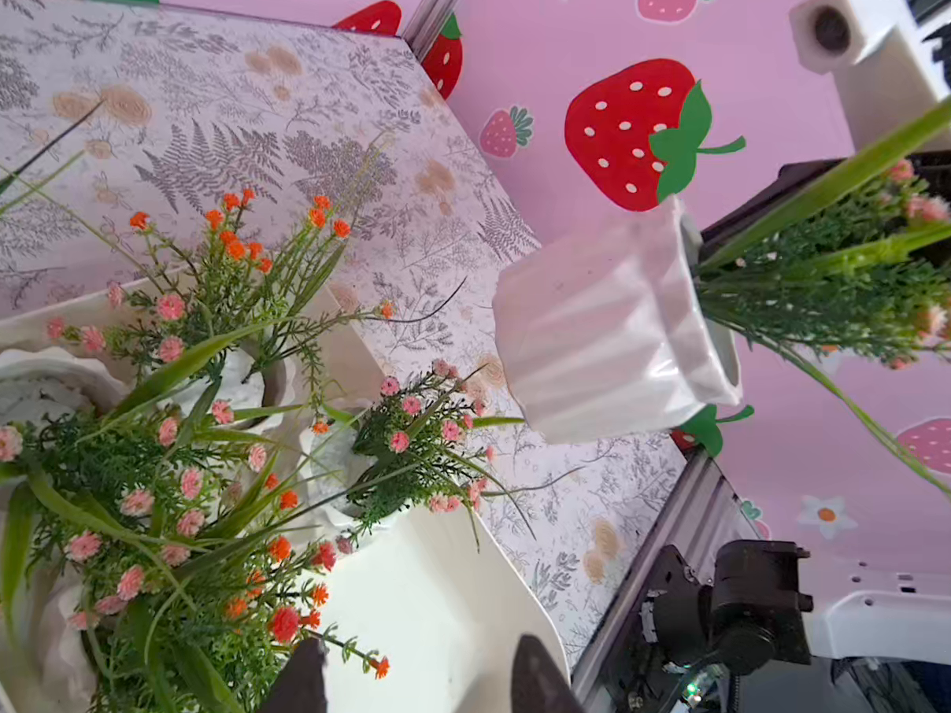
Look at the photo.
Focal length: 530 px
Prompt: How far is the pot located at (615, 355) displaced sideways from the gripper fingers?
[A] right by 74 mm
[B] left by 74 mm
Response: A

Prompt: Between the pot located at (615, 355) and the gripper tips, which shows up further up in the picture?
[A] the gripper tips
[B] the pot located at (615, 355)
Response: B

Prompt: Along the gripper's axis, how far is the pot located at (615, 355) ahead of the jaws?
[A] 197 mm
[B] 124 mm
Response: B

